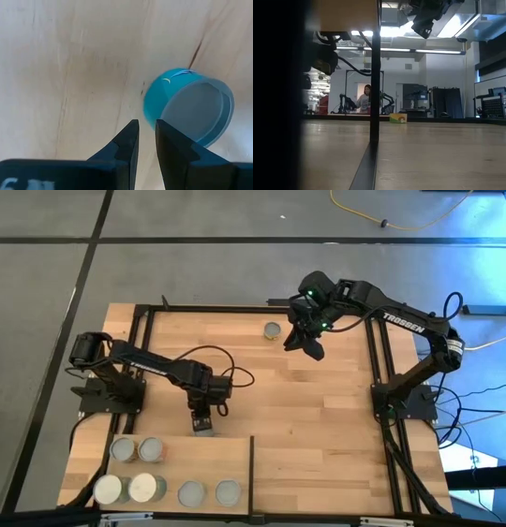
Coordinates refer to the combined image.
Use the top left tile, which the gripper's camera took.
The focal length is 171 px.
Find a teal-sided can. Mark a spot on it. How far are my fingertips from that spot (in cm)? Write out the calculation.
Where the fingertips would meet: pixel (145, 126), depth ≈ 11.0 cm
Teal-sided can: pixel (190, 112), depth ≈ 13.5 cm
Ahead = object depth − fingertip depth = 13.5 − 11.0 = 2.5 cm
Right of the fingertips ≈ 3.7 cm
Down from the fingertips ≈ -0.7 cm
Total distance = √(ahead² + right² + down²) = √(2.5² + 3.7² + (-0.7)²) = 4.5 cm
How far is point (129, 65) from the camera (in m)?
0.13
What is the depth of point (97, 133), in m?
0.15
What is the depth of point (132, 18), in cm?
11.8
